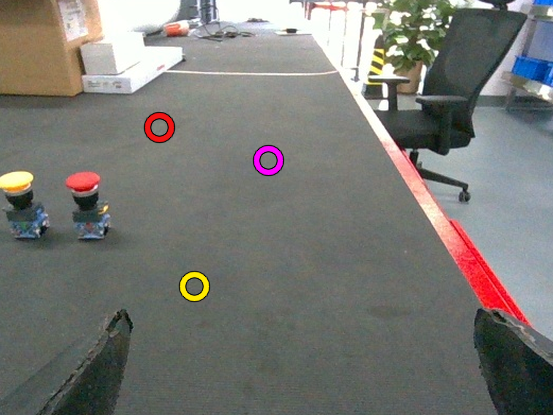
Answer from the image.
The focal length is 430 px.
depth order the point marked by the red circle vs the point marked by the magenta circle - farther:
point marked by the red circle
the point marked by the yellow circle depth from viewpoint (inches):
17.5
